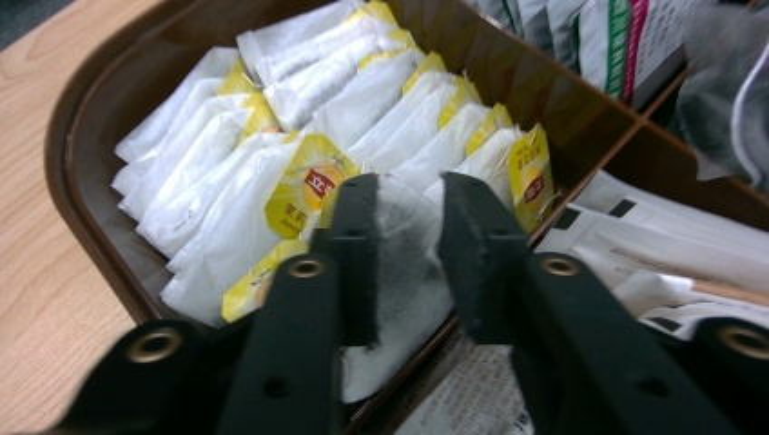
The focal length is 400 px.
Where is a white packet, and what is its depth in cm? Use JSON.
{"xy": [214, 66], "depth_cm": 14.1}
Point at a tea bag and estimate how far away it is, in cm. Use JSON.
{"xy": [412, 294], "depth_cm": 9.9}
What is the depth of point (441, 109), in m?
0.136
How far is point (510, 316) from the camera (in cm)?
7.8
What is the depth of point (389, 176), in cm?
11.8
